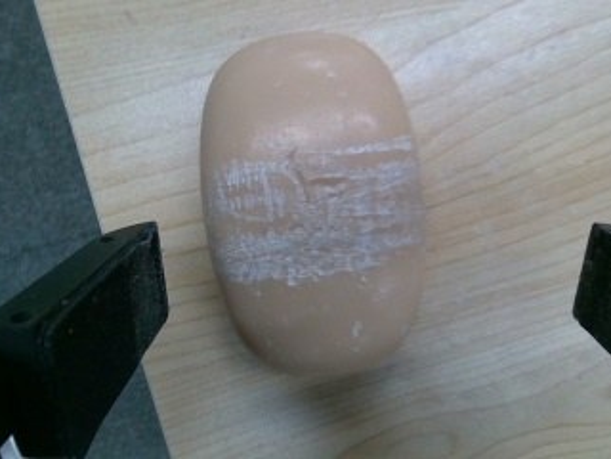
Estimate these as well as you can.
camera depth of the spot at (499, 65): 0.122m
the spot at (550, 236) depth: 0.126m
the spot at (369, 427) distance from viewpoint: 0.135m
